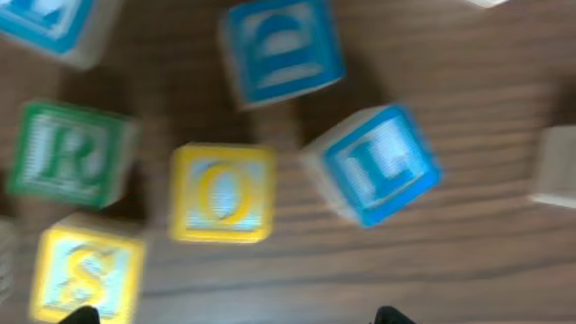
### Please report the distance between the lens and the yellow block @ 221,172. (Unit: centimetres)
Approximately 13.7 cm.

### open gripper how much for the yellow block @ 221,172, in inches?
Approximately 1.2 in.

